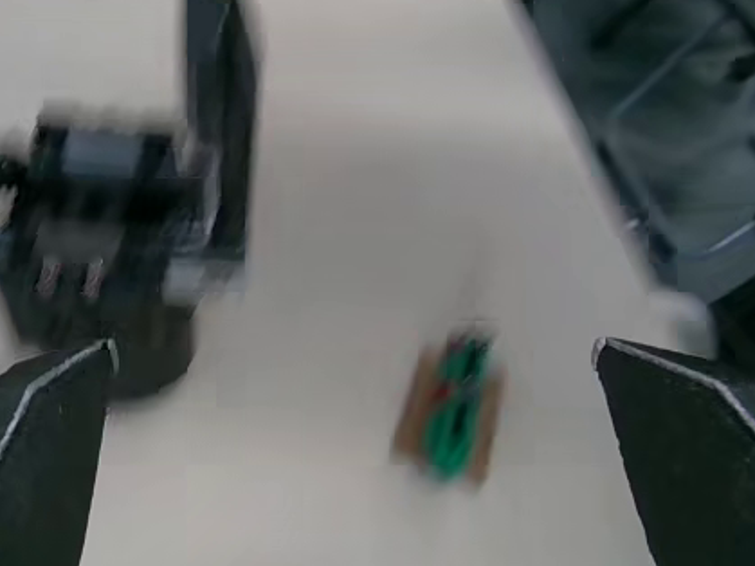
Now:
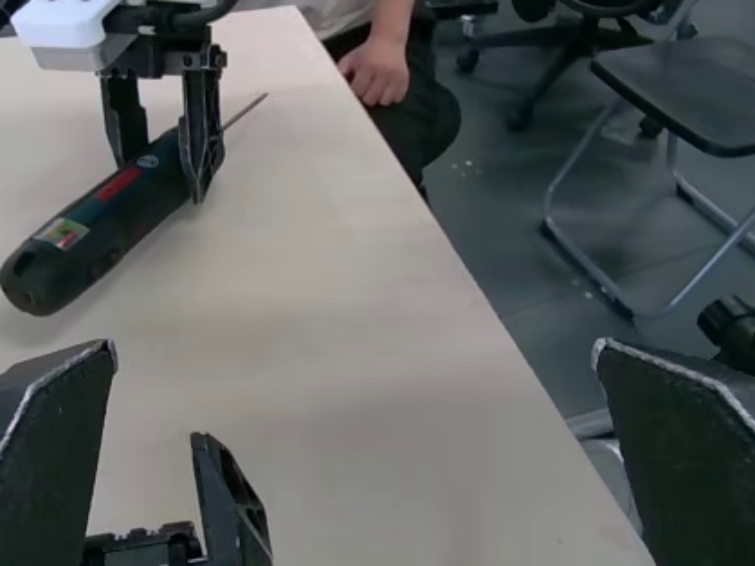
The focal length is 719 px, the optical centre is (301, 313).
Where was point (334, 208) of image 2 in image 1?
out of view
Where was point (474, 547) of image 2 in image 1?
[482, 285]
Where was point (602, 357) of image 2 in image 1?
on the gripper
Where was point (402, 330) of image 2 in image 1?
[450, 85]
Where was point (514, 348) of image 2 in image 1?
[568, 126]
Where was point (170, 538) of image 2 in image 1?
[154, 128]
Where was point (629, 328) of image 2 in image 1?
[666, 264]
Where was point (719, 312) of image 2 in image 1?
out of view
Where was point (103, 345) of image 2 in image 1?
on the gripper
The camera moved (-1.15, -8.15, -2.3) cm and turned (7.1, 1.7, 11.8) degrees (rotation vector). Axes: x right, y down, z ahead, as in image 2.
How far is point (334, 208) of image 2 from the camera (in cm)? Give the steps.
In image 1: out of view, so can't triangulate
Depth by eye ≈ 42.7 cm
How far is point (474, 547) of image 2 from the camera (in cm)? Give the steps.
In image 1: (482, 285)
Lens distortion: small
With the camera's turn undone = (482, 285) rotated by (-7.1, -1.7, -11.8) degrees = (459, 339)
Disparity in y = 339 - 547 = -208 px
Pixels from centre = 339 - 313 = 26 px
Depth = (focal length · move down - pixels from centre · move ahead) / disparity = (719 · (-8.15) - 26 · (-2.3)) / (-208) = (-5859.85 - (-59.8)) / (-208) = -5800.05 / (-208) = 27.9 cm
